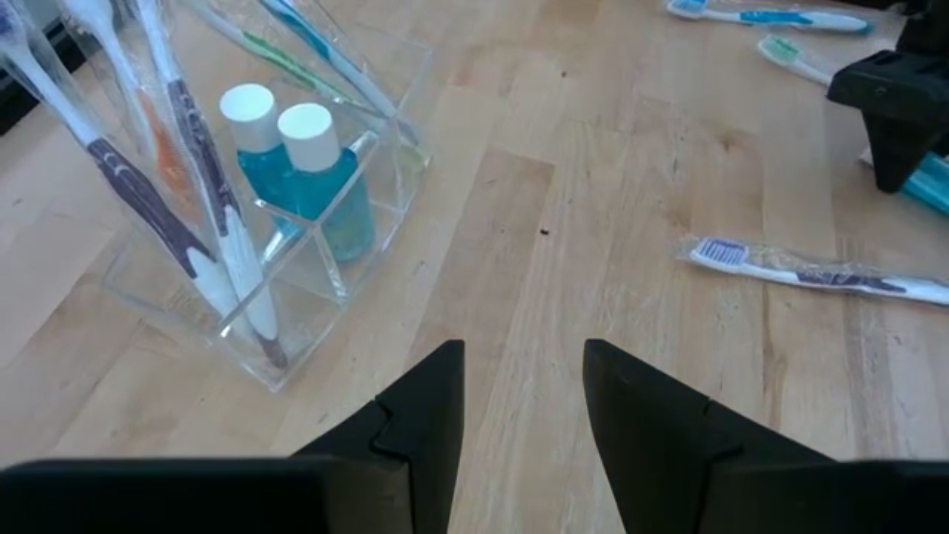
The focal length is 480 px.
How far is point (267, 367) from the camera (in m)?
0.243
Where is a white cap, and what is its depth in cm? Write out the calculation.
Position in the image: (304, 123)
Edges: (300, 104), (318, 171)
Span in the image = √((318 − 300)² + (171 − 104)²) = 69 px
Real span ≈ 2.9 cm
Distance = focal length × real span ÷ span in the image = 480 × 2.9 ÷ 69 = 20.2 cm
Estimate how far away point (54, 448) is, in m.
0.219
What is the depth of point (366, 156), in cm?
21.8
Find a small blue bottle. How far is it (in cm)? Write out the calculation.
Position in the image: (248, 103)
Edges: (241, 84), (283, 208)
Span in the image = √((283 − 241)² + (208 − 84)²) = 131 px
Real span ≈ 5.5 cm
Distance = focal length × real span ÷ span in the image = 480 × 5.5 ÷ 131 = 20.2 cm
